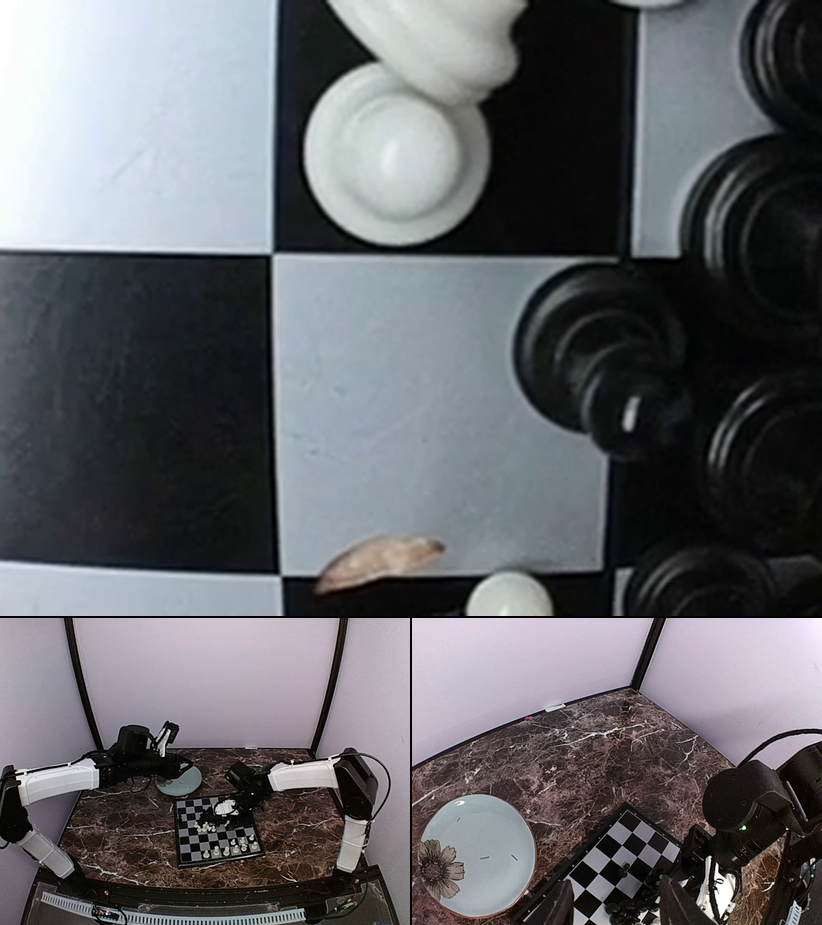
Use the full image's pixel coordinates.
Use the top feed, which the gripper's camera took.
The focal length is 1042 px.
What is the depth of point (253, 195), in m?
0.091
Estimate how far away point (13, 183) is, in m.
0.088
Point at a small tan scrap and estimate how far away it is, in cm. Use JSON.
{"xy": [380, 559], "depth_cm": 9.6}
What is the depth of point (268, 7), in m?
0.090
